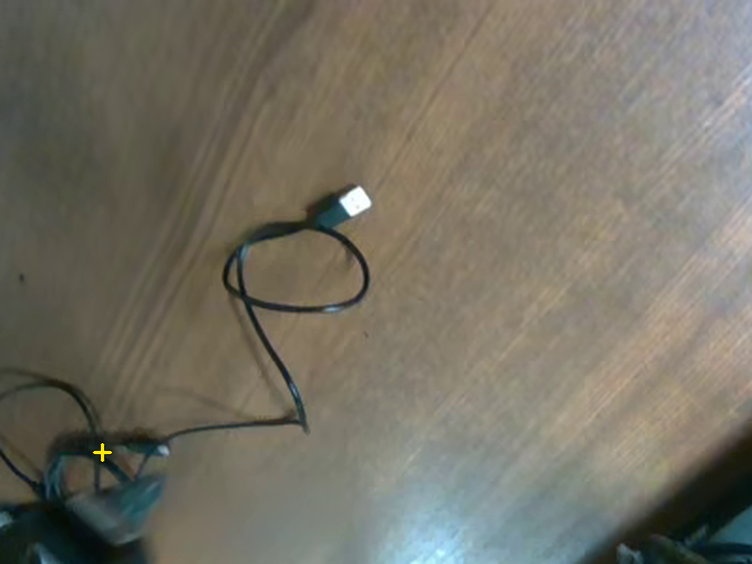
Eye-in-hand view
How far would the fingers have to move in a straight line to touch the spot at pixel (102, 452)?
417mm
